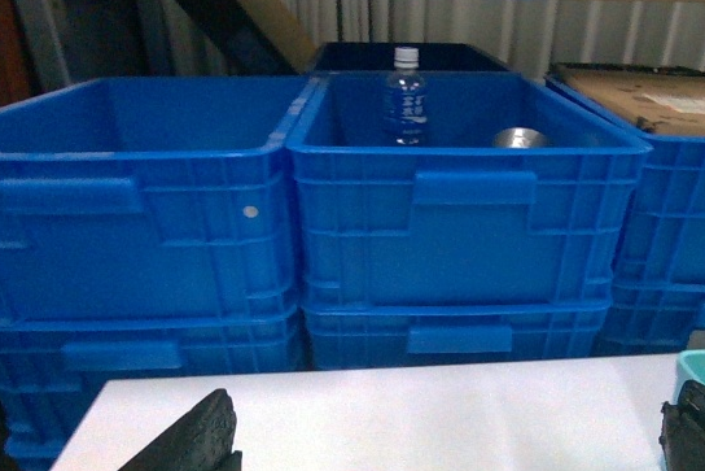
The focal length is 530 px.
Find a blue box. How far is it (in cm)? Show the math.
Pixel: (456, 219)
Opposite edges: (298, 191), (635, 186)
Span in pixels = sqrt((635 - 298)^2 + (191 - 186)^2) = 337 px
Physical span: about 29.6 cm
Depth = focal length * physical span / span in pixels = 530 * 29.6 / 337 = 46.6 cm
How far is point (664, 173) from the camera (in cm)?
49.7
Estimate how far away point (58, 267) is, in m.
0.443
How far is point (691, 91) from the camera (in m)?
0.744
